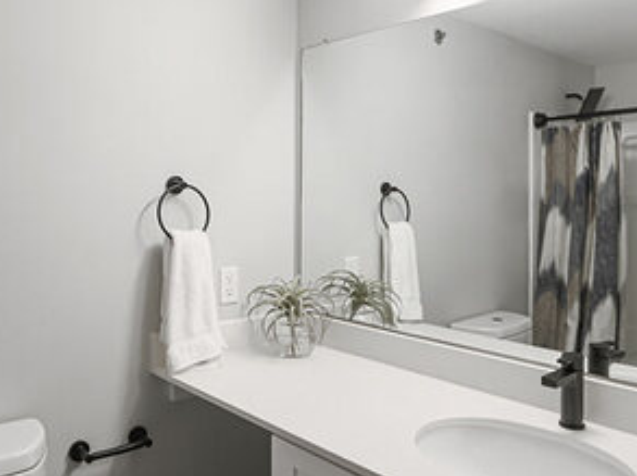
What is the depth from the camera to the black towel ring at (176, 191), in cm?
194.4
